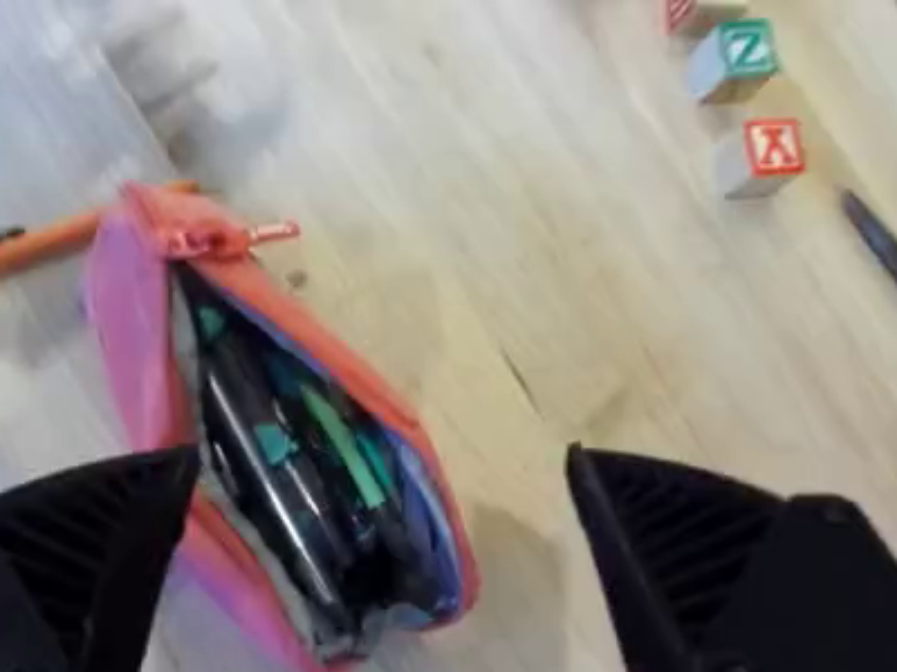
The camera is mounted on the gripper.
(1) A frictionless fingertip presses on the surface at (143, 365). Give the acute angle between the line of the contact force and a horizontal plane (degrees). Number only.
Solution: 29
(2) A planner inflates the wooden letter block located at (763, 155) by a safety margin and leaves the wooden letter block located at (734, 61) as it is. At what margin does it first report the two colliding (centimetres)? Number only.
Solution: 2.2
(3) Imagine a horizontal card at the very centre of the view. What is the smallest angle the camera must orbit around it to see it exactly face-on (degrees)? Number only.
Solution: 17
